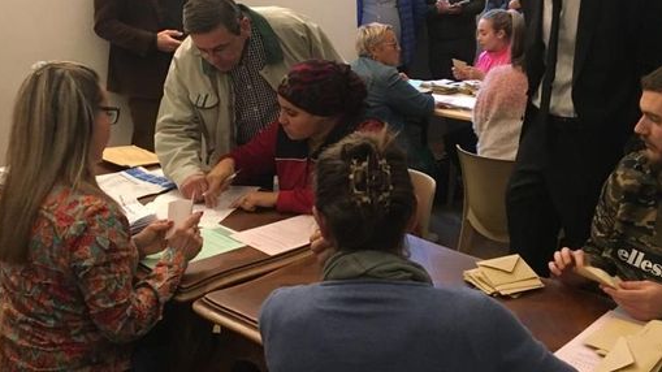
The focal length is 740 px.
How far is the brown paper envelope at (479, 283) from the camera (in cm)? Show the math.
Opposite edges: (464, 272), (496, 291)
Physical size ≈ 8.4 cm
Apparent size = √((496 - 464)² + (291 - 272)²) = 37 px
Distance = focal length × physical size / apparent size = 740 × 8.4 / 37 = 168.0 cm
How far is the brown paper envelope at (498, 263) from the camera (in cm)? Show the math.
Opposite edges: (476, 266), (520, 258)
Physical size ≈ 10.1 cm
Apparent size = √((520 - 476)² + (266 - 258)²) = 45 px
Distance = focal length × physical size / apparent size = 740 × 10.1 / 45 = 166.1 cm
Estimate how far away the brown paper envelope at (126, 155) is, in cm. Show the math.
Opposite edges: (102, 158), (156, 155)
Physical size ≈ 20.4 cm
Apparent size = √((156 - 102)² + (158 - 155)²) = 54 px
Distance = focal length × physical size / apparent size = 740 × 20.4 / 54 = 279.6 cm
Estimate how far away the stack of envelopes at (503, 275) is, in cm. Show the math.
Opposite edges: (468, 283), (534, 271)
Physical size ≈ 14.8 cm
Apparent size = √((534 - 468)² + (283 - 271)²) = 67 px
Distance = focal length × physical size / apparent size = 740 × 14.8 / 67 = 163.5 cm
